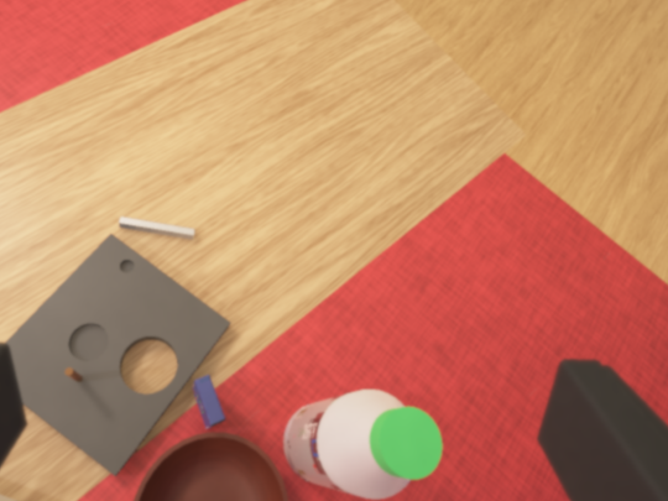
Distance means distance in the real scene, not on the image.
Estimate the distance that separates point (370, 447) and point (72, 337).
about 223 mm
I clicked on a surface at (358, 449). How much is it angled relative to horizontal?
about 66 degrees
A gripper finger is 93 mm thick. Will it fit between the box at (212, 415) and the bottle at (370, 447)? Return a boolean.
false
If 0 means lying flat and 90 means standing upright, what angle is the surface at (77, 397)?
about 0 degrees
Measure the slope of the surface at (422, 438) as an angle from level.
about 0 degrees
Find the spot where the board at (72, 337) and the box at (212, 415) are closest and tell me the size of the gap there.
about 5 mm
